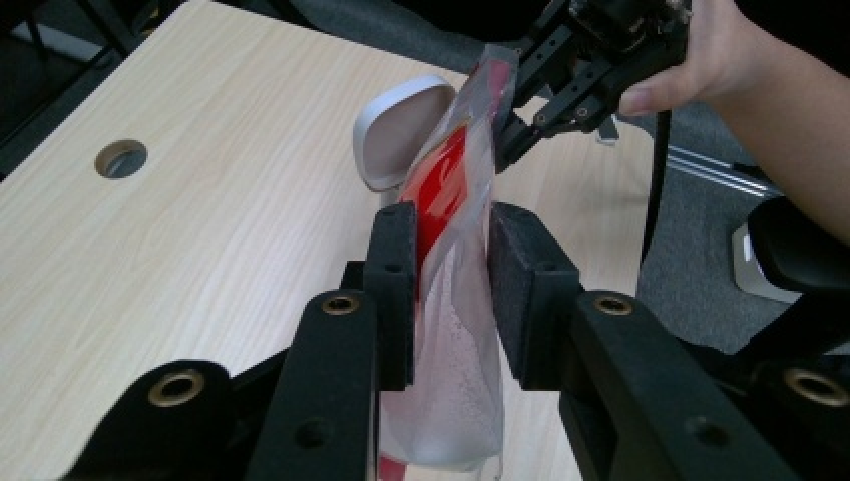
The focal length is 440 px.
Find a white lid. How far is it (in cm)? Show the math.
Position in the image: (399, 117)
Edges: (363, 176), (425, 76)
Apparent span = sqrt((425 - 363)^2 + (176 - 76)^2) = 118 px
Physical span ≈ 7.3 cm
Distance = focal length * physical span / apparent span = 440 * 7.3 / 118 = 27.2 cm
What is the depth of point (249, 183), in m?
0.429
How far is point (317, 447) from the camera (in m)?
0.050
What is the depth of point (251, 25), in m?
0.534
